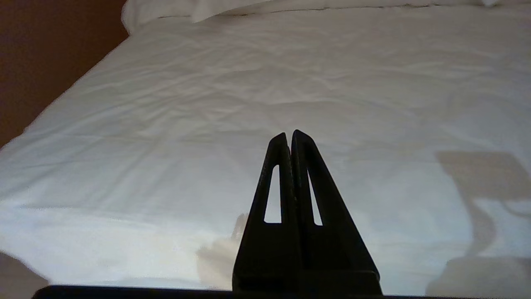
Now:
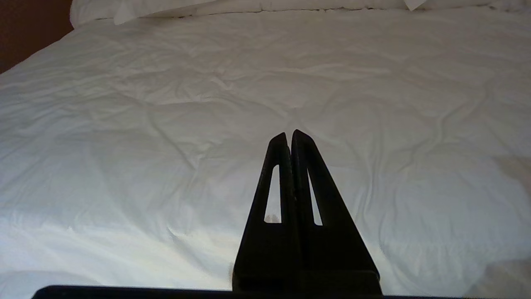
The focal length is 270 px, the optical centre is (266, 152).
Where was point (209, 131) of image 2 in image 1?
[340, 131]
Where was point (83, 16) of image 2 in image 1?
[145, 15]
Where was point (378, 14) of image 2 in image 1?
[450, 11]
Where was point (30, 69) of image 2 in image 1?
[115, 69]
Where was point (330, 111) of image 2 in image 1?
[456, 110]
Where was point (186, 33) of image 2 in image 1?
[259, 31]
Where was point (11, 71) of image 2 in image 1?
[98, 71]
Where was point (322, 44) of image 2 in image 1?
[406, 42]
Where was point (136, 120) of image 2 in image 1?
[256, 120]
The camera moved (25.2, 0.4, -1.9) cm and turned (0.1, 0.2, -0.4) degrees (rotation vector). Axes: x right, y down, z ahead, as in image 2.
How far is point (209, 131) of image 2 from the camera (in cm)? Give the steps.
In image 1: (340, 131)
Lens distortion: small
Without the rotation = (340, 131) rotated by (-0.1, -0.2, 0.4) degrees = (339, 132)
Shift in x = 339 − 209 = 130 px
Pixels from centre = 339 − 266 = 73 px
Depth = (focal length × move right − pixels from centre × move ahead) / shift = (270 × 25.2 − 73 × (-1.9)) / 130 = (6804 − (-138.7)) / 130 = 6942.7 / 130 = 53.4 cm
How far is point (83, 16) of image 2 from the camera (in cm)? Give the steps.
In image 1: (145, 15)
Lens distortion: small
Without the rotation = (145, 15) rotated by (-0.1, -0.2, 0.4) degrees = (145, 15)
Shift in x = 145 − 83 = 62 px
Pixels from centre = 145 − 266 = -121 px
Depth = (focal length × move right − pixels from centre × move ahead) / shift = (270 × 25.2 − (-121) × (-1.9)) / 62 = (6804 − 229.9) / 62 = 6574.1 / 62 = 106.0 cm
